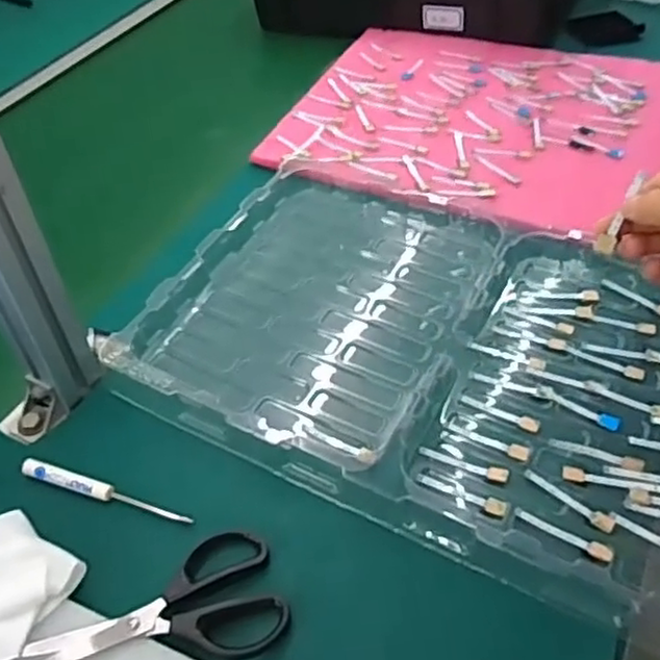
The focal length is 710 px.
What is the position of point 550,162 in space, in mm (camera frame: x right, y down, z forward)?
(218, -168, 712)

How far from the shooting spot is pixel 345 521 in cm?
45.8

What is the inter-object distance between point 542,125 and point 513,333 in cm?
30.6

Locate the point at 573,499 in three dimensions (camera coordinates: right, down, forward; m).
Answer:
(0.157, 0.110, 0.474)

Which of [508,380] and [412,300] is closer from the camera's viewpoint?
[508,380]

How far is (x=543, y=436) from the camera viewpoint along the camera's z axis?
509 mm

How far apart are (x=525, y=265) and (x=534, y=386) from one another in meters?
0.128

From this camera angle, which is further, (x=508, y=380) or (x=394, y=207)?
(x=394, y=207)

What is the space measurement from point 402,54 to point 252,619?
2.337 feet

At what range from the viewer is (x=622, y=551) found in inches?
17.76

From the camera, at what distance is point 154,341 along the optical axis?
571 millimetres

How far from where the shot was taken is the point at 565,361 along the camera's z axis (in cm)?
55.0

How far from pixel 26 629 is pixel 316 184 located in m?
0.461

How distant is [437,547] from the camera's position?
0.438 metres

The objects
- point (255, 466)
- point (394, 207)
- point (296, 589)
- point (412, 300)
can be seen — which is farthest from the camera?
point (394, 207)

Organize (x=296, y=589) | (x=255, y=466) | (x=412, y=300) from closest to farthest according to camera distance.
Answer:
(x=296, y=589)
(x=255, y=466)
(x=412, y=300)

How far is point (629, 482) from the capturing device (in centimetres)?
47.9

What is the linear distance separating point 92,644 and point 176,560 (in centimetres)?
6.7

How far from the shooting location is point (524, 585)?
1.386ft

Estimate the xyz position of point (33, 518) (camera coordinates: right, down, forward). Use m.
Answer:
(-0.197, 0.124, 0.462)

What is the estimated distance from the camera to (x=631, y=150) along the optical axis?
0.724 m

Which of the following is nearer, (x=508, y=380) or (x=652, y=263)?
(x=652, y=263)

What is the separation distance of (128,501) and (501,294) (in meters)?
0.335
